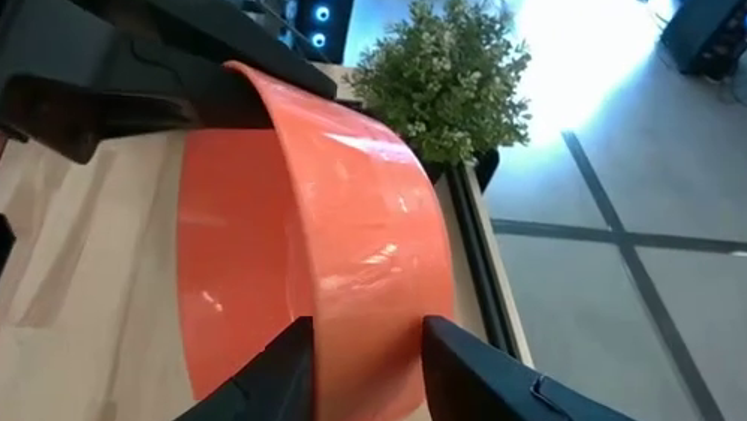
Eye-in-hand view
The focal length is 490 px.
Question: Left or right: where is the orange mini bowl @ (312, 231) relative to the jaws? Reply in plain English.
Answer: Left, judging by the image.

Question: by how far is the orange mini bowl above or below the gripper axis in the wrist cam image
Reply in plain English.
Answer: 2.8 cm up in the wrist view.

